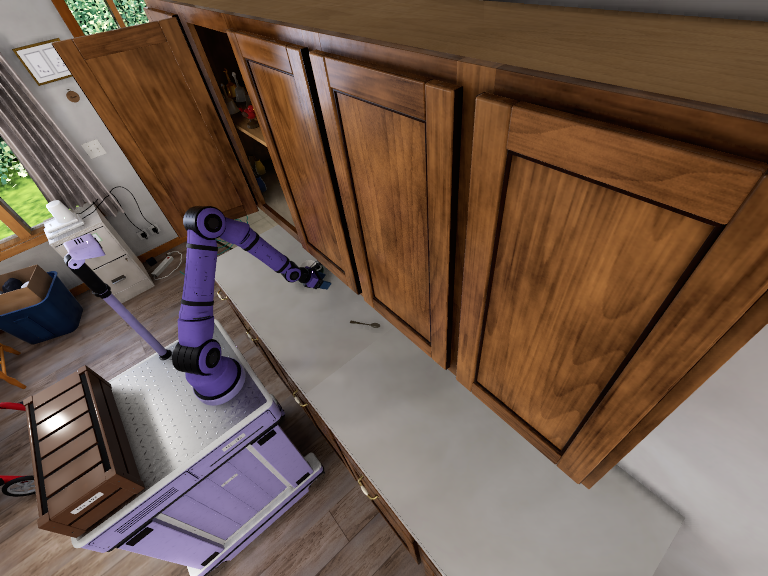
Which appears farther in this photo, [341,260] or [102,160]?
[102,160]

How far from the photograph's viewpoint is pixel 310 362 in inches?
59.95

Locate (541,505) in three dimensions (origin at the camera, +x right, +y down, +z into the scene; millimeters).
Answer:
(470, 649, 1091)

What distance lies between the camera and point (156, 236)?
3.552 metres

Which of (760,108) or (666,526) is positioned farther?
(666,526)

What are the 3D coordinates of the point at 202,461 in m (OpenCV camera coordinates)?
(-0.632, 0.604, 1.273)

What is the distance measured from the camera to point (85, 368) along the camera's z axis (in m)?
1.375

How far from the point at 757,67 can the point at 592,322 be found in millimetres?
312

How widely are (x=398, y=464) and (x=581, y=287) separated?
3.144 feet

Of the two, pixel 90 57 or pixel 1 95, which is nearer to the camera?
pixel 90 57

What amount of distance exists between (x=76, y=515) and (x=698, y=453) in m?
1.695

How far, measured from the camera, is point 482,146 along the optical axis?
475mm

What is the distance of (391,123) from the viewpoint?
0.604 metres

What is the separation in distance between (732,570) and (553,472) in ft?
1.608

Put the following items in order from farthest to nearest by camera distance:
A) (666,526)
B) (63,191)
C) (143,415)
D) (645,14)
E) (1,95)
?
(63,191), (1,95), (143,415), (666,526), (645,14)

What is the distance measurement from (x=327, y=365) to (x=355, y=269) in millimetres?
565

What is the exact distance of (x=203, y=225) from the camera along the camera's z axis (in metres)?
1.194

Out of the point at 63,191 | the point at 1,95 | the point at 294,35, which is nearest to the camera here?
the point at 294,35

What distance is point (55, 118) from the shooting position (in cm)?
267.5

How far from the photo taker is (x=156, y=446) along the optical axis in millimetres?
1293

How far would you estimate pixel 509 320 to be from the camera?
646mm

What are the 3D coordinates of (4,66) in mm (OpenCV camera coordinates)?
(-2437, -1423, 2349)

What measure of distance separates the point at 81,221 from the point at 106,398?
6.861ft
